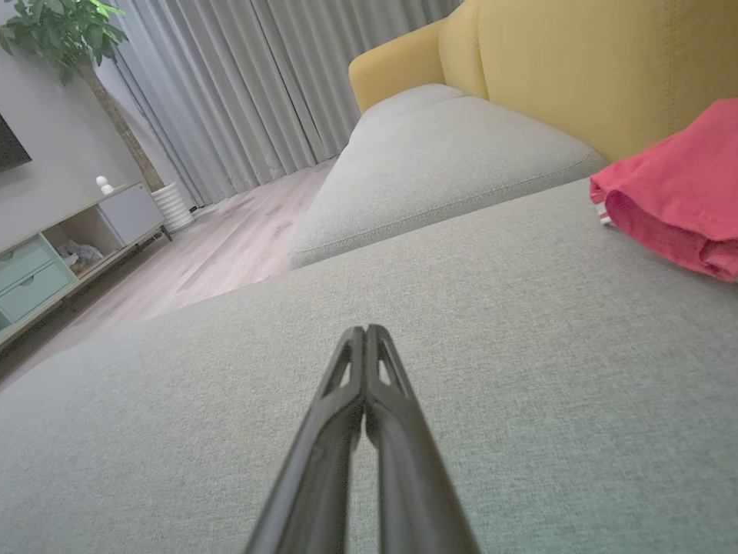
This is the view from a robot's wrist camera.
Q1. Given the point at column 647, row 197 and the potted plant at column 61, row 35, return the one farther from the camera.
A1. The potted plant at column 61, row 35 is the more distant one.

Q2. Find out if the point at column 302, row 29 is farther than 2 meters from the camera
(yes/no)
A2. yes

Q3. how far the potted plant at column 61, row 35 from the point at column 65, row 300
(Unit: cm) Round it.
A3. About 174 centimeters apart.

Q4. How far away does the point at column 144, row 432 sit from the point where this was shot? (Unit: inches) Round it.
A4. 11 inches, roughly.

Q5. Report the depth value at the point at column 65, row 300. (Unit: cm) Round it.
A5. That's 225 centimeters.

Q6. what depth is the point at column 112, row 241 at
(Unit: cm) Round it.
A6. About 241 centimeters from the camera.

